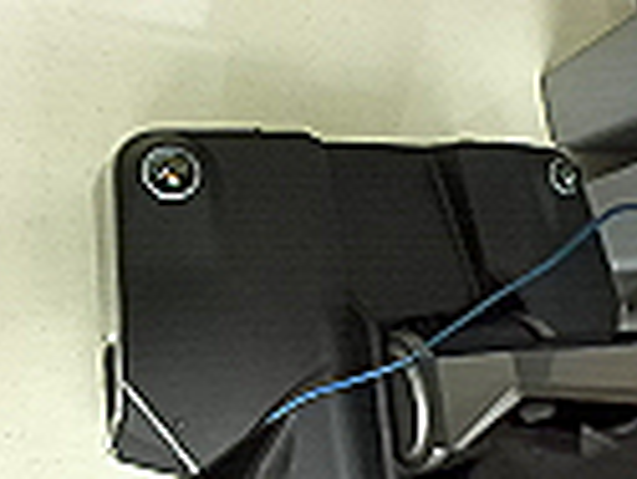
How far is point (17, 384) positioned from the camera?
644 mm

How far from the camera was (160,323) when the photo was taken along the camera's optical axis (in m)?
0.440

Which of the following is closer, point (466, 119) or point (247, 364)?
point (247, 364)

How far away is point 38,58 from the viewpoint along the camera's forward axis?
729 mm

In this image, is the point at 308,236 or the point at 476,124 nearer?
the point at 308,236

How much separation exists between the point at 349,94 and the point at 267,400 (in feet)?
2.147

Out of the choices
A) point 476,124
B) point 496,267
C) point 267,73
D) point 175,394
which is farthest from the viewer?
point 476,124

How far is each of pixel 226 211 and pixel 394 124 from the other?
0.557 meters

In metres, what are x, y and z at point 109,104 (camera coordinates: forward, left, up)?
(0.747, 0.322, 0.210)

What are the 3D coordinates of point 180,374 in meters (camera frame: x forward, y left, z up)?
(0.432, 0.124, -0.123)

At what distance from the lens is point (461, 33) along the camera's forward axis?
1035 mm

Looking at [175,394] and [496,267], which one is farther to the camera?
[496,267]

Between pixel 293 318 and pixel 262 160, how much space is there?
174mm

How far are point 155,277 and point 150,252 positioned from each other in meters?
0.025

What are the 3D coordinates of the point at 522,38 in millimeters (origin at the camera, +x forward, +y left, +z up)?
(1103, -503, 498)

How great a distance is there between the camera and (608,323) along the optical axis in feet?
2.003

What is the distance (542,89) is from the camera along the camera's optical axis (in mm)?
1097

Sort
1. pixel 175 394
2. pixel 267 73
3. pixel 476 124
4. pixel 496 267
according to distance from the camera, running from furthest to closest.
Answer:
pixel 476 124
pixel 267 73
pixel 496 267
pixel 175 394

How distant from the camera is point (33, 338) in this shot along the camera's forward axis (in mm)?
659

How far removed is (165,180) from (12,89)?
42.1 cm

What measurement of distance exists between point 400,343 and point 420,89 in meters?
0.704

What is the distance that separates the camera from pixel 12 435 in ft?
2.070

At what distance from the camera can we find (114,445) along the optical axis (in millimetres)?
445
